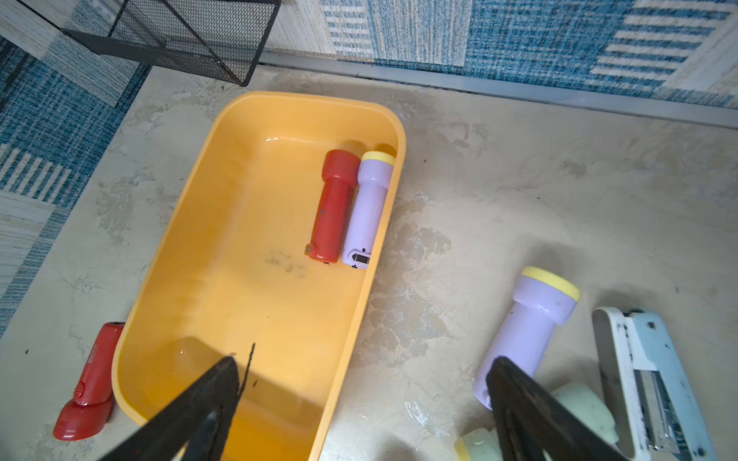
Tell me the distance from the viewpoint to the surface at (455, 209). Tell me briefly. 29.9 centimetres from the camera.
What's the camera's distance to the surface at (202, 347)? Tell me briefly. Close to 33.4 centimetres.
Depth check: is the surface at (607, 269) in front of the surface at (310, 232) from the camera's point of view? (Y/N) Y
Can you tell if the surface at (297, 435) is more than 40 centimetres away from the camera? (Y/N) N
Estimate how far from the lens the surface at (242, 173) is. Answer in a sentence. Its depth is about 37.2 centimetres.
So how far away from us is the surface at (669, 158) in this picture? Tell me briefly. Estimated at 25.9 centimetres.
